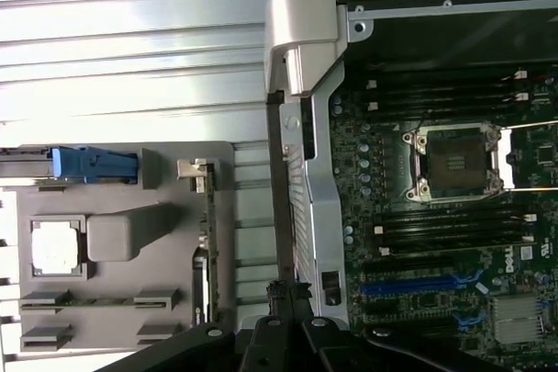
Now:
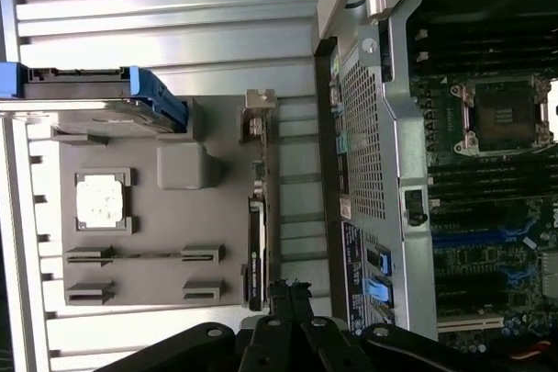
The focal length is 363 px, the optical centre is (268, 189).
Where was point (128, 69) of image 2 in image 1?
[51, 150]
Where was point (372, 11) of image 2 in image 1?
[292, 91]
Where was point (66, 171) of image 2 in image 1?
[23, 217]
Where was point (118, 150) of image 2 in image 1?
[75, 196]
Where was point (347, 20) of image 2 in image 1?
hidden
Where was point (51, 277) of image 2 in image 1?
[11, 320]
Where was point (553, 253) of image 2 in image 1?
[505, 299]
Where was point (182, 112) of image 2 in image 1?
[129, 166]
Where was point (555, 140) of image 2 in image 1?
[505, 187]
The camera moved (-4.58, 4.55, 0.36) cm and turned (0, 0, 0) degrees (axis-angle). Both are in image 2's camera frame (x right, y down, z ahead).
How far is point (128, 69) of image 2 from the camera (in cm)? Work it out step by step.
In image 1: (51, 150)
Lens distortion: small
Corrected for the turn = (51, 150) rotated by (0, 0, 0) degrees = (51, 150)
Disparity in y = 150 - 69 = 81 px
Pixels from centre = 150 - 189 = -39 px
Depth = (focal length * move down - pixels from centre * move ahead) / disparity = (363 * 4.55 - (-39) * 0.36) / 81 = (1651.65 - (-14.04)) / 81 = 1665.69 / 81 = 20.6 cm
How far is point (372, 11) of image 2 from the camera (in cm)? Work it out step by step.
In image 1: (292, 91)
Lens distortion: small
Corrected for the turn = (292, 91) rotated by (0, 0, 0) degrees = (292, 91)
Disparity in x = 292 - 372 = -80 px
Pixels from centre = 292 - 268 = 24 px
Depth = (focal length * move right - pixels from centre * move ahead) / disparity = (363 * (-4.58) - 24 * 0.36) / (-80) = (-1662.54 - 8.64) / (-80) = -1671.18 / (-80) = 20.9 cm
